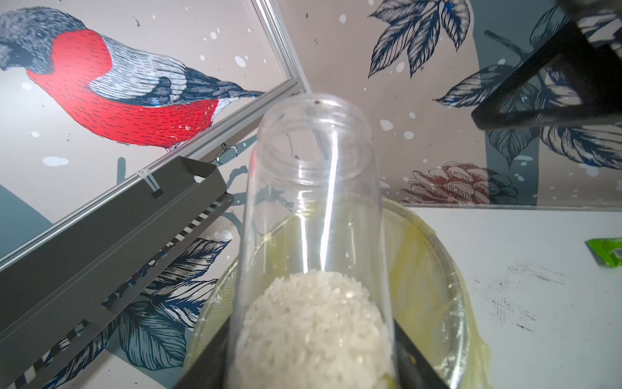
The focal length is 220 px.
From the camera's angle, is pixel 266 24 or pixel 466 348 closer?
pixel 466 348

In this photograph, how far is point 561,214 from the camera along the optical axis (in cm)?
43.7

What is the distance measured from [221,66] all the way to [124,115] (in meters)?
0.222

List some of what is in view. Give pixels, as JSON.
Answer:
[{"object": "rice", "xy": [312, 320]}]

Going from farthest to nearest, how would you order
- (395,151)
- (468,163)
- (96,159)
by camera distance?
(395,151) > (468,163) > (96,159)

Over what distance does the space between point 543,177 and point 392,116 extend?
13.47 inches

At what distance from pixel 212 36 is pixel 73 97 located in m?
0.282

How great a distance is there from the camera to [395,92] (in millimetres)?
514

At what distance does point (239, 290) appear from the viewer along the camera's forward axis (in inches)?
2.84

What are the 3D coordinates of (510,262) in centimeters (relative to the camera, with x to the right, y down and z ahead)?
(38.2, 12.8, 41.4)

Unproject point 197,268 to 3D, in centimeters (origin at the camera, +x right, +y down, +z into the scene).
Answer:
(-23.5, 15.4, 46.0)

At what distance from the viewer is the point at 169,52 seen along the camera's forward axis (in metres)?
0.427

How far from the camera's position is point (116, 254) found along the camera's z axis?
0.232 m

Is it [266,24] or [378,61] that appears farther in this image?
[266,24]

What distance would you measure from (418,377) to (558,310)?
463mm

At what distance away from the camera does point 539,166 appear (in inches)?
18.30

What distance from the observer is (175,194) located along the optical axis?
1.267ft

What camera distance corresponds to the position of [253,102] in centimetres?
52.6
